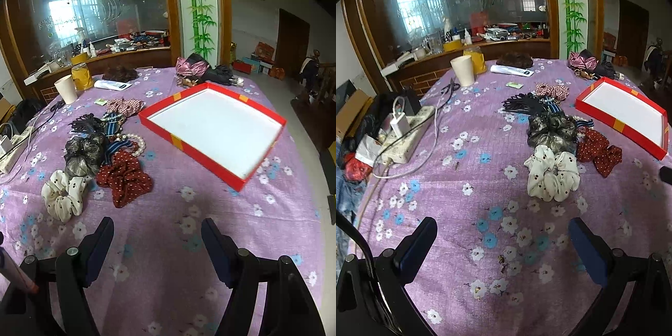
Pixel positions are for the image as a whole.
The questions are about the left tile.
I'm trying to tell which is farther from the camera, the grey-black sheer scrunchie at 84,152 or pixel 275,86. Pixel 275,86
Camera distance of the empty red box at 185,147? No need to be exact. 27 cm
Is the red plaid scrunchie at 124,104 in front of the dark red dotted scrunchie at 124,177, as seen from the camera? No
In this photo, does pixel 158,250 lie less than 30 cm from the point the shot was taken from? Yes
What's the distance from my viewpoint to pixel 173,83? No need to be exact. 50 cm
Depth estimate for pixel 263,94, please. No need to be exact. 46 cm
